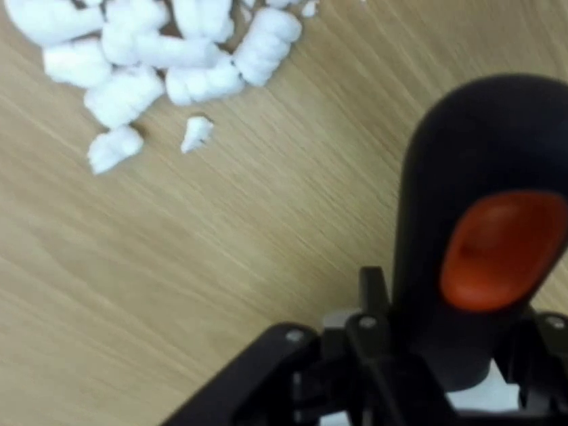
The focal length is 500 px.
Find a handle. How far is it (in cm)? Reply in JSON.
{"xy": [508, 168], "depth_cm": 7.8}
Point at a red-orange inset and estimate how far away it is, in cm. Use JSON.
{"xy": [512, 227], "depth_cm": 8.8}
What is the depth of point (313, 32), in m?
0.20
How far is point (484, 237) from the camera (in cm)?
9.1
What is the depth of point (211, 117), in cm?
21.3
